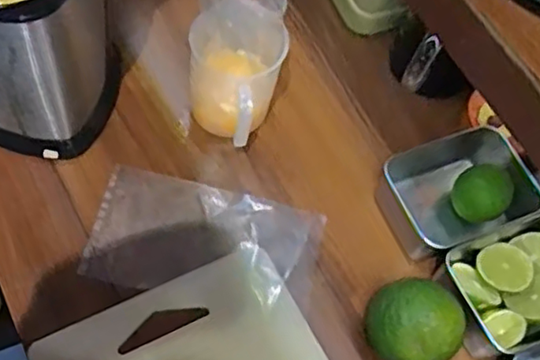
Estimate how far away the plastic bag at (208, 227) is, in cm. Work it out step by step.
Edge pixels: (93, 222), (311, 273)
True size ≈ 22.7 cm
Apparent size = √((311 - 93)² + (273 - 222)²) = 224 px
Focal length ≈ 620 px
Depth = focal length × true size / apparent size = 620 × 22.7 / 224 = 62.8 cm
